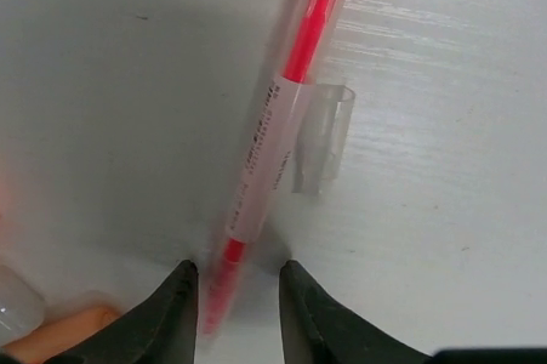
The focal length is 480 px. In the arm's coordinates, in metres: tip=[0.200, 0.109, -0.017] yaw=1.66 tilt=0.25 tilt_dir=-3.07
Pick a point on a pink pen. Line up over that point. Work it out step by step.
Pink pen: pixel (275, 132)
Where the gripper would land: (238, 271)
Gap right in the picture ≈ 0.010 m
Gap up in the picture ≈ 0.047 m
Picture right, in the arm's axes = (cos(yaw), sin(yaw)) = (cos(1.66), sin(1.66)) = (-0.089, 0.996)
Picture up, in the arm's axes = (-sin(yaw), cos(yaw)) = (-0.996, -0.089)
Move = gap right × picture right + gap up × picture up = 0.010 × (-0.089, 0.996) + 0.047 × (-0.996, -0.089) = (-0.048, 0.006) m
Goal = tip + move = (0.200, 0.109) + (-0.048, 0.006) = (0.152, 0.115) m
Length of the move = √((-0.048)² + 0.006²) = 0.048 m
Lined up before the move (within 0.02 m)? 0.048 ≥ 0.02, so no
